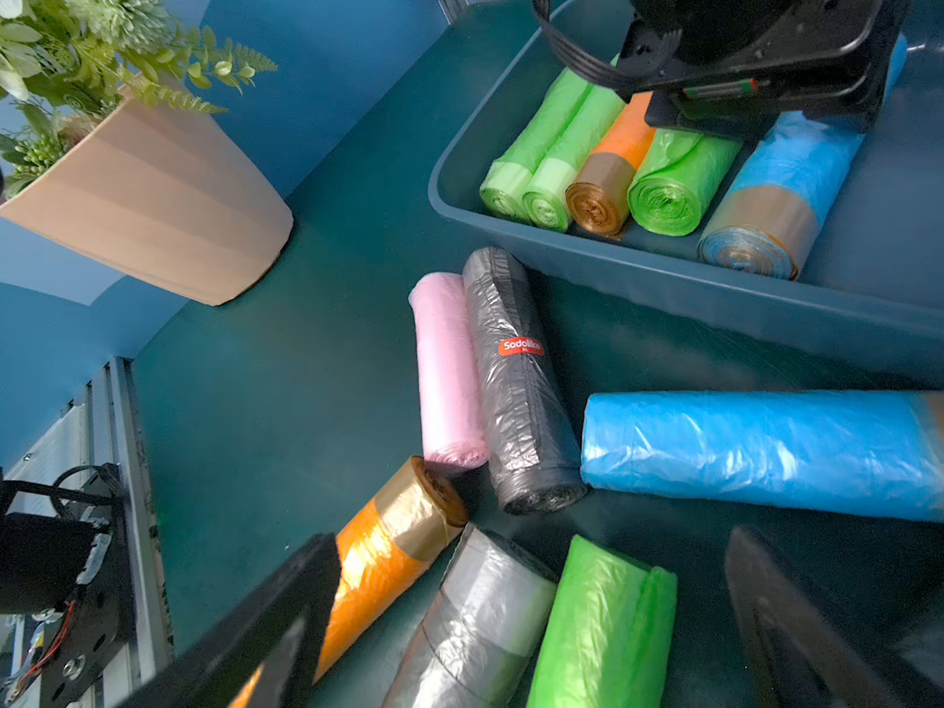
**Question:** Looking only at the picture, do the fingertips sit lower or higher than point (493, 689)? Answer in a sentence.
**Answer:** The fingertips are higher in the picture.

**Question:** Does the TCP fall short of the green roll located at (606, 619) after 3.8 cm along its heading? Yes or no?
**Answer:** No.

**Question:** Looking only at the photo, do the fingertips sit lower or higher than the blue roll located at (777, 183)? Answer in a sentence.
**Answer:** The fingertips are lower in the photo.

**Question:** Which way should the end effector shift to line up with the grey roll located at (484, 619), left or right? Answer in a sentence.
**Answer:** In this image, the grey roll located at (484, 619) sits on the gripper's left.

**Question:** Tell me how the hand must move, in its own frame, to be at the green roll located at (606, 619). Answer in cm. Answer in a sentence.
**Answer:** In the end effector's frame, the offset from the fingertips to the green roll located at (606, 619) is 2.9 cm right, 6.5 cm down and 2.7 cm forward.

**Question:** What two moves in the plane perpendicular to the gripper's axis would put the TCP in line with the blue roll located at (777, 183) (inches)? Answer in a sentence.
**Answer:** The sideways and vertical offset from the gripper's axis to the blue roll located at (777, 183) is 4.9 in right and 2.5 in up.

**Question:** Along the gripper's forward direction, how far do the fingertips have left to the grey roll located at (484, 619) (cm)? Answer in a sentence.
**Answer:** Along where the gripper points, the separation between its tips and the grey roll located at (484, 619) is 3.6 cm.

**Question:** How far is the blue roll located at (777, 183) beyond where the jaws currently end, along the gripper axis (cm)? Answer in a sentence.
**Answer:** Depth-wise, along the approach, the blue roll located at (777, 183) lies in front of the fingers by 14.7 cm.

